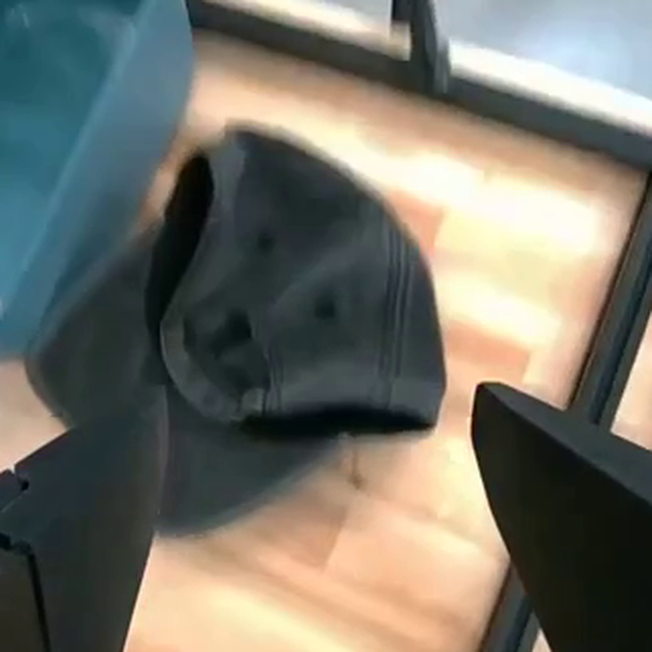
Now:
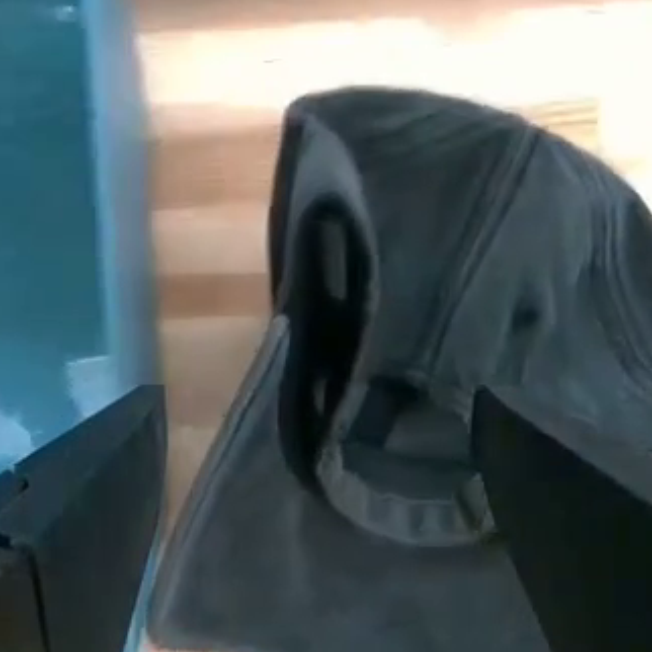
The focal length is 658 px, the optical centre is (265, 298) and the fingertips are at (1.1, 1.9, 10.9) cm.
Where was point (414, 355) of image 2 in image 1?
[255, 306]
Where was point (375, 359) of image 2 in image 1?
[234, 300]
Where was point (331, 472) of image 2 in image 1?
[171, 339]
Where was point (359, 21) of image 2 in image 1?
[326, 115]
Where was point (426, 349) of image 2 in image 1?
[262, 305]
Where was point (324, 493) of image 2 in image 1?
[161, 350]
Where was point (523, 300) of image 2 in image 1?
[325, 298]
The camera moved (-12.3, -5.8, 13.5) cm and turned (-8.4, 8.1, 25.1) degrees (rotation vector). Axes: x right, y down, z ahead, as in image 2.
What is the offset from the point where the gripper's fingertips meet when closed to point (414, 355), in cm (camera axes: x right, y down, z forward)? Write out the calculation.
Match in image 1: (255, 306)
Lens distortion: small
Corrected for the turn = (255, 306) rotated by (8.4, -8.1, -25.1) degrees = (147, 235)
Parallax in x = 147 - 414 = -267 px
Pixels from centre = 147 - 265 = -118 px
Depth = (focal length * move right - pixels from centre * move ahead) / parallax = (658 * (-12.3) - (-118) * 13.5) / (-267) = (-8093.4 - (-1593)) / (-267) = -6500.4 / (-267) = 24.3 cm
Right of the camera = (x - centre x) * depth / focal length = (414 - 265) * 24.3 / 658 = 5.5 cm
Down from the camera = (y - centre y) * depth / focal length = (355 - 298) * 24.3 / 658 = 2.1 cm
Offset = (right, down, depth) - fingertips = (5.5, 2.1, 24.3) - (1.1, 1.9, 10.9) = (4.4, 0.2, 13.4) cm
Is that point where the fingertips would close? no
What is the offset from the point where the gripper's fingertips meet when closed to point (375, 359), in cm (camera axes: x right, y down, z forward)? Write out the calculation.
Match in image 1: (234, 300)
Lens distortion: small
Corrected for the turn = (234, 300) rotated by (8.4, -8.1, -25.1) degrees = (124, 239)
Parallax in x = 124 - 375 = -251 px
Pixels from centre = 124 - 265 = -141 px
Depth = (focal length * move right - pixels from centre * move ahead) / parallax = (658 * (-12.3) - (-141) * 13.5) / (-251) = (-8093.4 - (-1903.5)) / (-251) = -6189.9 / (-251) = 24.7 cm
Right of the camera = (x - centre x) * depth / focal length = (375 - 265) * 24.7 / 658 = 4.1 cm
Down from the camera = (y - centre y) * depth / focal length = (359 - 298) * 24.7 / 658 = 2.3 cm
Offset = (right, down, depth) - fingertips = (4.1, 2.3, 24.7) - (1.1, 1.9, 10.9) = (3.0, 0.4, 13.8) cm
Is that point where the fingertips would close? no
